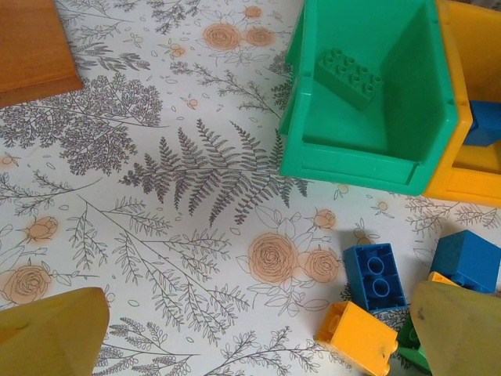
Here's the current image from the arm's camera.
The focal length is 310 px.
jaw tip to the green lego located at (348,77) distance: 27.3 cm.
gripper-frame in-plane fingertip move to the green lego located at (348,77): Right: 9.3 cm, then up: 3.9 cm.
